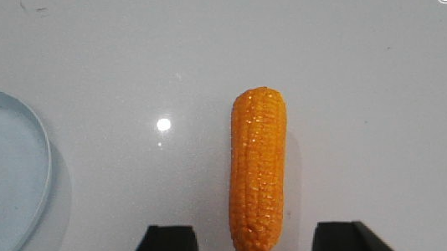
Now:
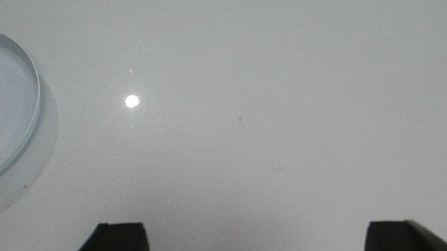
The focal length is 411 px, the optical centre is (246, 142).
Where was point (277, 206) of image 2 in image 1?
out of view
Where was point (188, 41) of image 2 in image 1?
[229, 107]
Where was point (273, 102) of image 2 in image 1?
[331, 190]
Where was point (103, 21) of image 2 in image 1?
[131, 80]
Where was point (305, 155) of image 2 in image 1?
out of view
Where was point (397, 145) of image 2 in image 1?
out of view
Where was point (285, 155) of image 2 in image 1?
out of view
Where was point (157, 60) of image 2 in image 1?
[191, 130]
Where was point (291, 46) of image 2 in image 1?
[354, 117]
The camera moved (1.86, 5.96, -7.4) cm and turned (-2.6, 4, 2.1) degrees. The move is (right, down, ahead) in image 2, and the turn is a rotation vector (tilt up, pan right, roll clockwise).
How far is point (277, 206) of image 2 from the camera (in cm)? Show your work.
Same point in image 1: out of view, so can't triangulate
Depth by eye ≈ 35.8 cm
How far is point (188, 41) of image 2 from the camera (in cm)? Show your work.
Same point in image 1: (229, 107)
Lens distortion: small
With the camera's turn undone = (229, 107) rotated by (2.6, -4, -2.1) degrees = (198, 89)
Shift in y = 89 − 41 = 48 px
Pixels from centre = 89 − 142 = -53 px
Depth = (focal length × move down − pixels from centre × move ahead) ÷ shift = (411 × 5.96 − (-53) × (-7.4)) ÷ 48 = (2449.56 − 392.2) ÷ 48 = 2057.36 ÷ 48 = 42.9 cm
